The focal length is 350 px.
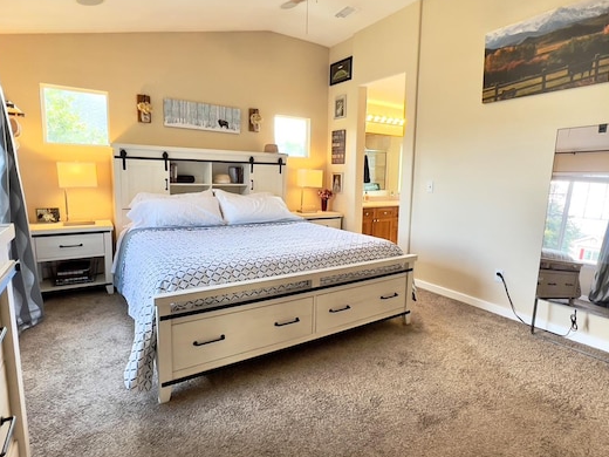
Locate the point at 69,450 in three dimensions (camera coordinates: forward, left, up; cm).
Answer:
(160, 103, -97)

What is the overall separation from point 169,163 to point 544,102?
3.65 meters

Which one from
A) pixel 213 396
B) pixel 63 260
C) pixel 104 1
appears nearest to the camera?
pixel 213 396

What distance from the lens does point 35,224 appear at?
11.3 feet

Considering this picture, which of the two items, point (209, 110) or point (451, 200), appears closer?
point (451, 200)

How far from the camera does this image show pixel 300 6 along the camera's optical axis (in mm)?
3748

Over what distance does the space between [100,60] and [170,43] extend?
0.77 meters

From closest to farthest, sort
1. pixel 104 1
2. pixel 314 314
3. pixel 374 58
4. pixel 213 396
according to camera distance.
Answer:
pixel 213 396 < pixel 314 314 < pixel 104 1 < pixel 374 58

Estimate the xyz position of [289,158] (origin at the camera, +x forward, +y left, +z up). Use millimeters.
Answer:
(5005, 206, 1002)

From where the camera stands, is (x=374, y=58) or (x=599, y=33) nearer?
(x=599, y=33)

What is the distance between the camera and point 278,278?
2.20 metres

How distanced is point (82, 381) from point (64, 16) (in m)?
3.03

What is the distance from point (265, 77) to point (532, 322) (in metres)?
4.04

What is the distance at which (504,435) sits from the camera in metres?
1.70

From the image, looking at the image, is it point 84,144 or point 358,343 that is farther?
point 84,144

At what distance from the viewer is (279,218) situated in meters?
3.80

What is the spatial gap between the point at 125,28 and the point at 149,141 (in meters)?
1.15

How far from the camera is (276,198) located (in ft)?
13.2

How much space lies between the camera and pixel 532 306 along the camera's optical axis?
2.96 meters

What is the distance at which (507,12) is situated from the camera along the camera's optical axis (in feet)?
9.51

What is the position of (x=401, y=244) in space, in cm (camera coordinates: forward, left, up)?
(410, -113, -18)

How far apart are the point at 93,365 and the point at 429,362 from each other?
2.17 metres

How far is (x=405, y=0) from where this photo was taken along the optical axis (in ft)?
11.8
